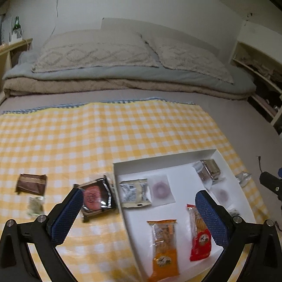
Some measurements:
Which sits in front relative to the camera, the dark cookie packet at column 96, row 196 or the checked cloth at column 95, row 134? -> dark cookie packet
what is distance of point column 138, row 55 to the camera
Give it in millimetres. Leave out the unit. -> 658
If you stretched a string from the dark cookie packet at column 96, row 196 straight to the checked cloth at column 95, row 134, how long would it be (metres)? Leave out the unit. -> 0.195
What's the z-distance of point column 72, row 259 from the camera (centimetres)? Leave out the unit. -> 15.4
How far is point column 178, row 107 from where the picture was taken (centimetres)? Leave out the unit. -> 55.7
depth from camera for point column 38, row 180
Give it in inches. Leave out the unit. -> 9.5
